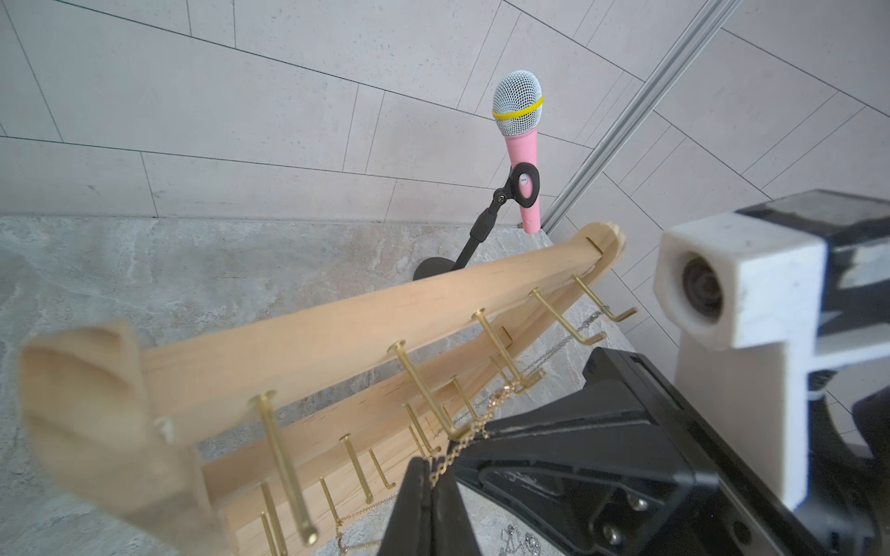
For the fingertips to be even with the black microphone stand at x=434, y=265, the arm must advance 16.3in.
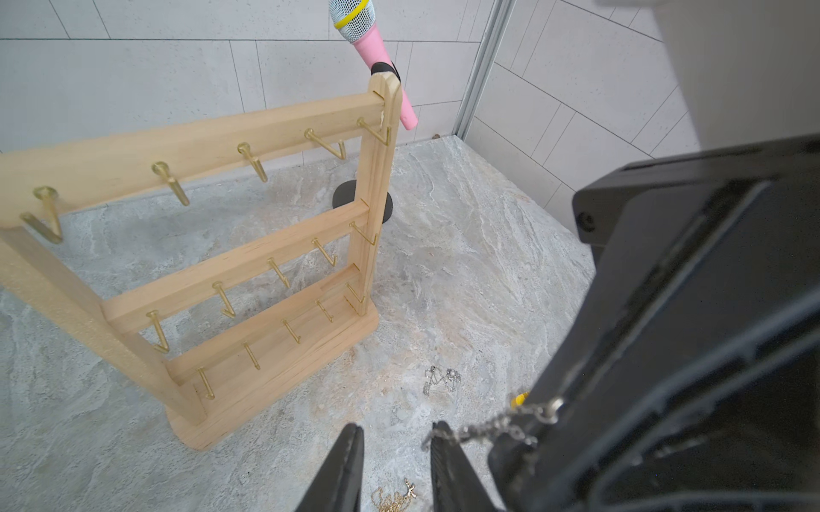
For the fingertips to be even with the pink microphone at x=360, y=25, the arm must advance 13.7in.
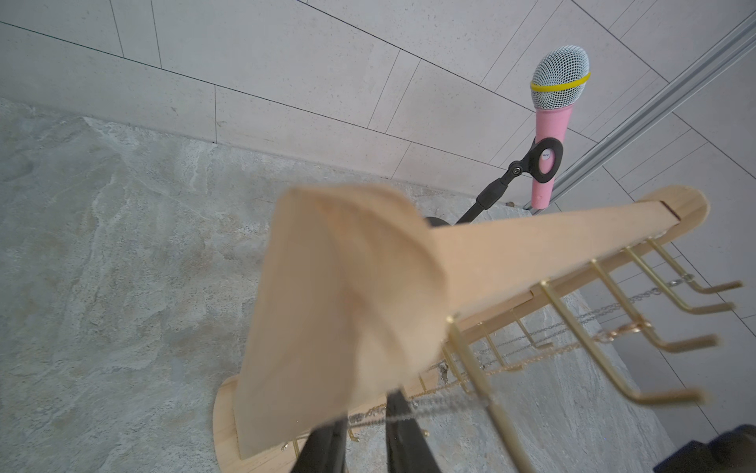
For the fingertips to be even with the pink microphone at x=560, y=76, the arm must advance 9.6in.
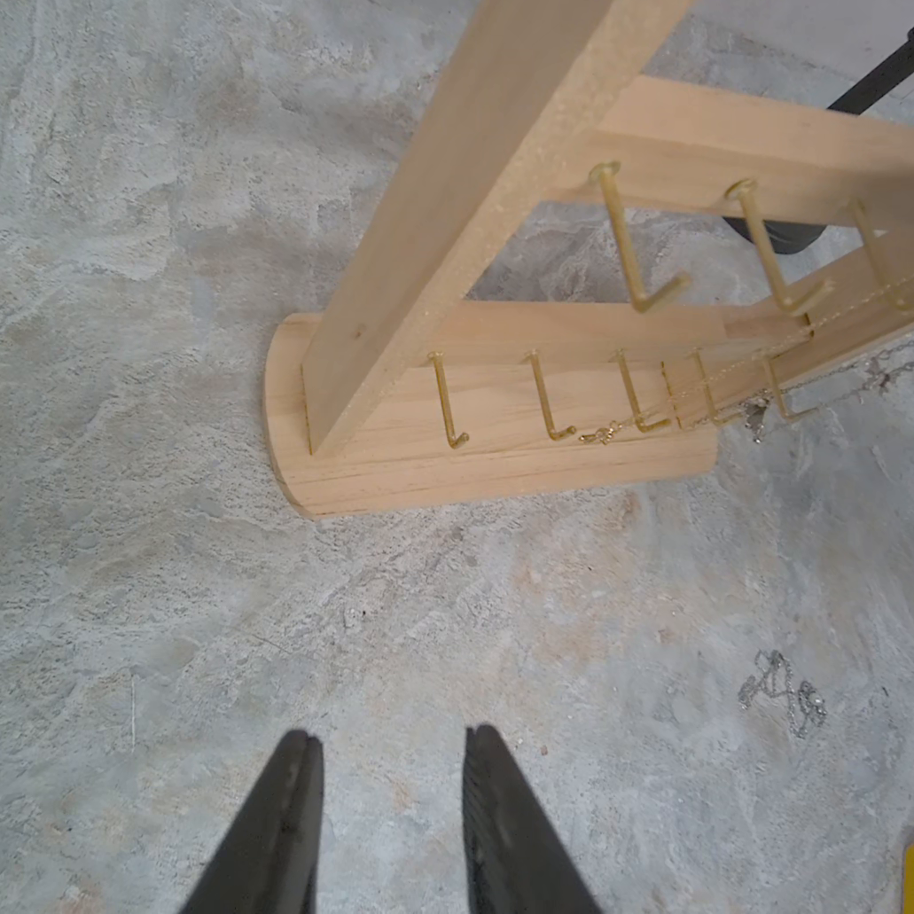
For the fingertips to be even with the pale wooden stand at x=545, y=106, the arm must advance 1.6in.
